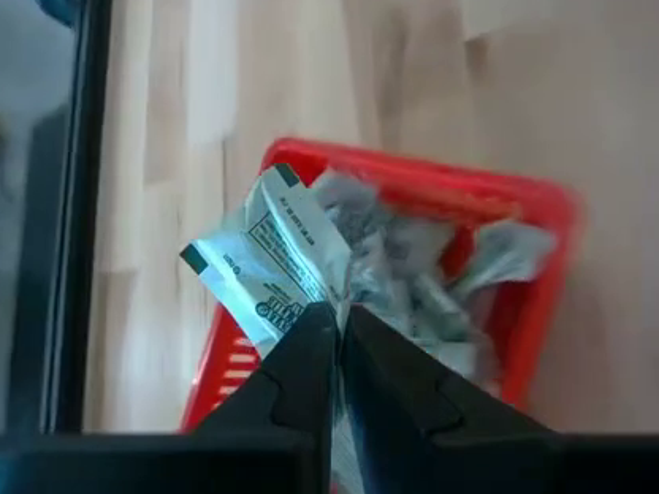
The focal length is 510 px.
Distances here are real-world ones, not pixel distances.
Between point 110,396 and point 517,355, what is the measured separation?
0.868 ft

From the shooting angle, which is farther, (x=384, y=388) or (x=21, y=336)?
(x=21, y=336)

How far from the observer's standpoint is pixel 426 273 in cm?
18.4

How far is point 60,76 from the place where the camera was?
216.2 cm

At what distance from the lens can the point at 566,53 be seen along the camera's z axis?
198mm

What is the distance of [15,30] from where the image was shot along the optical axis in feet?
8.294

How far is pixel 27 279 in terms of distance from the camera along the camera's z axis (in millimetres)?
2031

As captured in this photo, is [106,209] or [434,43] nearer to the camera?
[434,43]

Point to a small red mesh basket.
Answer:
(525,208)

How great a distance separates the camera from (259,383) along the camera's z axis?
7.0cm

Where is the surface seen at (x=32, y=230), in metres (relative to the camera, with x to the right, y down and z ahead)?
(-1.264, -0.070, 2.082)

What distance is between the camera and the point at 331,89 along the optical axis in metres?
0.257

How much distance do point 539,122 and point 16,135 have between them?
268.2 centimetres

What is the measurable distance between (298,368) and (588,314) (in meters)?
0.140

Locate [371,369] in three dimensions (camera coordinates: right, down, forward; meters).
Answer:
(0.006, 0.019, 0.080)

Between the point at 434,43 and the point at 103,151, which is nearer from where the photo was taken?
the point at 434,43

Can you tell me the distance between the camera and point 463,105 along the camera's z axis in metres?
0.218

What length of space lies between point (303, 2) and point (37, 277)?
82.40 inches
